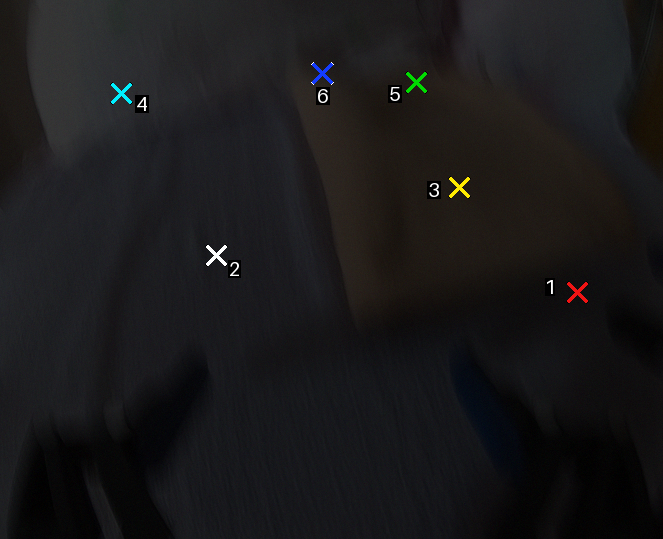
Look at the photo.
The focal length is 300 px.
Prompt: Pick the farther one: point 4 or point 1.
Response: Point 4

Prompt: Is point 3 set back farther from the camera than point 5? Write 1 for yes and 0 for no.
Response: 0

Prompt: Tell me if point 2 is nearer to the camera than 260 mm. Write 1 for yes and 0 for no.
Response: 1

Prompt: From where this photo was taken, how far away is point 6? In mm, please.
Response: 202 mm

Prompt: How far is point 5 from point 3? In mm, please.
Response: 187 mm

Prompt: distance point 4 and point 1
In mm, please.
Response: 428 mm

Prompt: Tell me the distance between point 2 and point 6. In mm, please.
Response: 163 mm

